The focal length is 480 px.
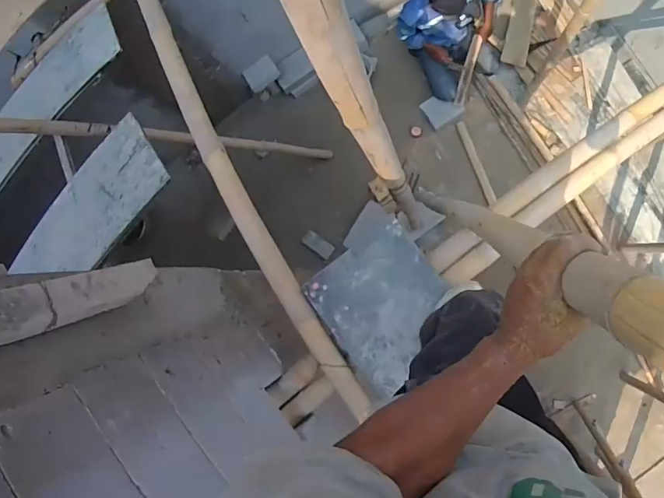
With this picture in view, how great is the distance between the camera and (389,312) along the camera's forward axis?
1164mm

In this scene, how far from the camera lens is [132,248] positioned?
8.787ft

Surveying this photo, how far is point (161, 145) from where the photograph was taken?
2946 mm

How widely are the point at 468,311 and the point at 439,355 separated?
0.086 m

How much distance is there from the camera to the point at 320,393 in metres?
1.212

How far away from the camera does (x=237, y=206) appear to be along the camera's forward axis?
1236mm

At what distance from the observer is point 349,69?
53.5 cm

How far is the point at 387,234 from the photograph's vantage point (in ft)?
3.899

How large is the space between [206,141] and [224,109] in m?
1.672

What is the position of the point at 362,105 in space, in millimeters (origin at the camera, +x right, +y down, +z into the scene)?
(32, -195, 639)

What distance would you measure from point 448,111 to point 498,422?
2.350m

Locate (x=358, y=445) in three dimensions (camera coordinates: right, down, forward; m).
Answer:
(0.014, 0.146, 0.341)

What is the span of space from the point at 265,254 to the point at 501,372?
896 millimetres

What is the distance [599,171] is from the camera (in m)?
1.139

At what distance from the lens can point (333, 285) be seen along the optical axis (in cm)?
118.5

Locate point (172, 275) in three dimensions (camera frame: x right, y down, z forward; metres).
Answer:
(-0.361, 0.045, 1.034)
